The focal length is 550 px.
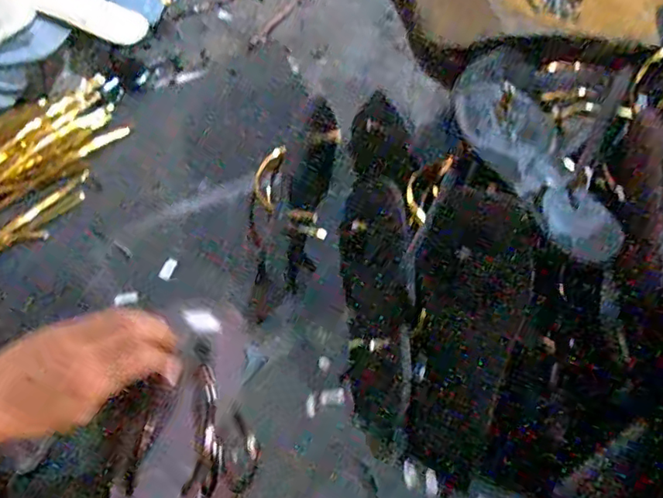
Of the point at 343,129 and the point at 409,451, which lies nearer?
the point at 409,451

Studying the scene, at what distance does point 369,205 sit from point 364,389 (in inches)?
7.90

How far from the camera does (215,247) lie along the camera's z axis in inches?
24.72

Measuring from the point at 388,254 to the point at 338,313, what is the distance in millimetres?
84

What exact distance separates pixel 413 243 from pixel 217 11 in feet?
1.628

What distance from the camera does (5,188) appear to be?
627 mm

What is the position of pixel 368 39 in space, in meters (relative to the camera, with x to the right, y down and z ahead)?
(0.054, -0.313, 0.836)

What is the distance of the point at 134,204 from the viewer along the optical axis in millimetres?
648

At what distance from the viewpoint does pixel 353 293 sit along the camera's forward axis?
1.983ft

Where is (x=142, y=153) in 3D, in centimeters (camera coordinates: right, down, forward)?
(-24.3, -12.2, 69.1)

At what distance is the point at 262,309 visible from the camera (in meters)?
0.608

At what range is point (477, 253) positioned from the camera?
57.5 centimetres

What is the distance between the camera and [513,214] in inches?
22.07

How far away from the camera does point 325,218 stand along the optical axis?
63.0 centimetres

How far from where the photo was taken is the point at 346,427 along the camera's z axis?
0.565 meters

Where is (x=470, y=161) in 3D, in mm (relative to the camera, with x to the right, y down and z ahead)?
(139, -87, 567)

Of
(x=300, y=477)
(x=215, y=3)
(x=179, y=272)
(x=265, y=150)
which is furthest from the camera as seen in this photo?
(x=215, y=3)

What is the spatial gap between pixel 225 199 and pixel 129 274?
0.143 metres

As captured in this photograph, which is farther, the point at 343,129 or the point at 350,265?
the point at 343,129

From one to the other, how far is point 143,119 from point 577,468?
636 millimetres

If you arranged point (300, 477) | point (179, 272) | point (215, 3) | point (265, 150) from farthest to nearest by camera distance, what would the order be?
point (215, 3)
point (265, 150)
point (179, 272)
point (300, 477)

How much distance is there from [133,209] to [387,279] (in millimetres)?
311

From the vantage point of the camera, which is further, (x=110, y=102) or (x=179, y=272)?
(x=110, y=102)
